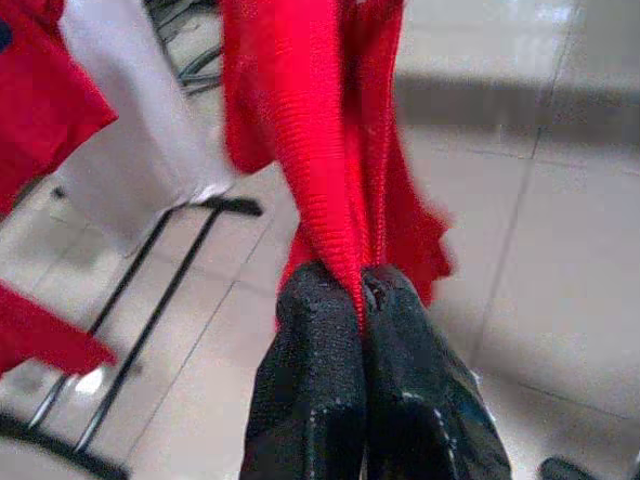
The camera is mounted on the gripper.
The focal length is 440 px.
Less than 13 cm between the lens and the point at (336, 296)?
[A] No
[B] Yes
[B] Yes
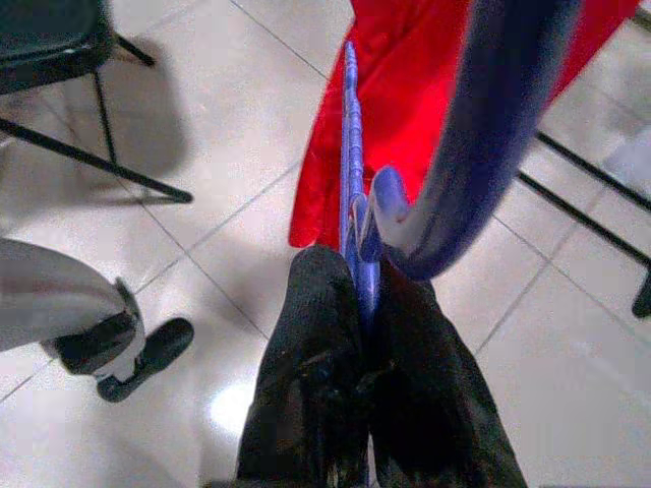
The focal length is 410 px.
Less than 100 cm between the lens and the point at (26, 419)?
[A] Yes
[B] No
[A] Yes
